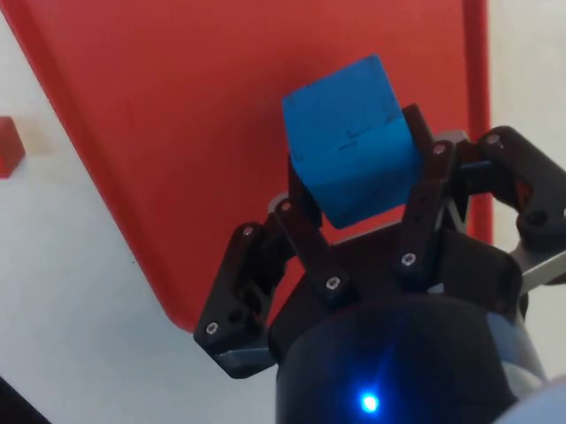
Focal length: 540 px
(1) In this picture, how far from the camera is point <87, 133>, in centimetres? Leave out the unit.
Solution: 34.9
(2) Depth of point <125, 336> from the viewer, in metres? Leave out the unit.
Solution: 0.469
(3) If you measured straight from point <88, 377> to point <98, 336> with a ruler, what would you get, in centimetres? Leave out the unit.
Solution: 5.8
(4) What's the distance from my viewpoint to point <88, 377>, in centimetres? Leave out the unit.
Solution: 50.0
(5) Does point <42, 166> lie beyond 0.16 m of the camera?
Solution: Yes
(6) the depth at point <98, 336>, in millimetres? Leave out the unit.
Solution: 469
